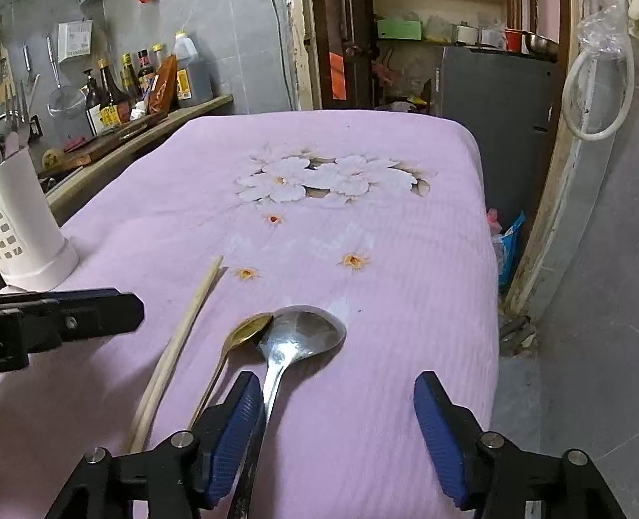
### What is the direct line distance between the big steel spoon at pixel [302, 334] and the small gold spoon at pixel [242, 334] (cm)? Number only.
2.8

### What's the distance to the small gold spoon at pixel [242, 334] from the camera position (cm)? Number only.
14.0

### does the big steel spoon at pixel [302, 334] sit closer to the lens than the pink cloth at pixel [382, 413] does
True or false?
false

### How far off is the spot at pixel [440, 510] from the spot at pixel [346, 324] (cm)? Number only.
9.4

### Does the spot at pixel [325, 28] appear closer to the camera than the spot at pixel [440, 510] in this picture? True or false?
false

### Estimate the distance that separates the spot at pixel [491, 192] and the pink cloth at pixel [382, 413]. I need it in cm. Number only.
122.4

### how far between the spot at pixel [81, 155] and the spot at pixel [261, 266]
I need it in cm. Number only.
63.6

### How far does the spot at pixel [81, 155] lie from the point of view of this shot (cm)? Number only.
51.7

